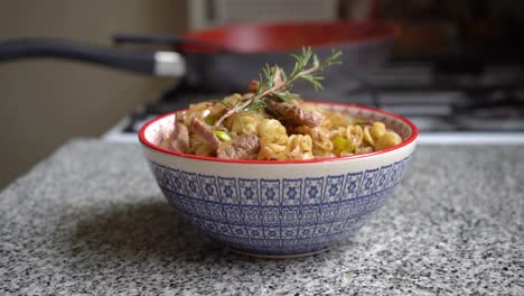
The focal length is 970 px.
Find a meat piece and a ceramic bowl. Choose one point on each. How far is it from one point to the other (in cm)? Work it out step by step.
Meat piece: pixel (295, 113), depth ≈ 57.7 cm
Ceramic bowl: pixel (280, 190), depth ≈ 54.0 cm
Offset in the image plane ≈ 4.5 cm
Depth offset = 57.7 − 54.0 = 3.7 cm
Straight-line distance = √(offset in the image plane² + depth offset²) = √(4.5² + 3.7²) = 5.8 cm
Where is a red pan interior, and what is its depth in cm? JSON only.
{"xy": [289, 35], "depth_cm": 117.5}
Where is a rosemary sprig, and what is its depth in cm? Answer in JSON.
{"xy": [284, 82], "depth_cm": 60.2}
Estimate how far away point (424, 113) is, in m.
0.950
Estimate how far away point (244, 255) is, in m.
0.596
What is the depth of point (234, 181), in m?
0.542
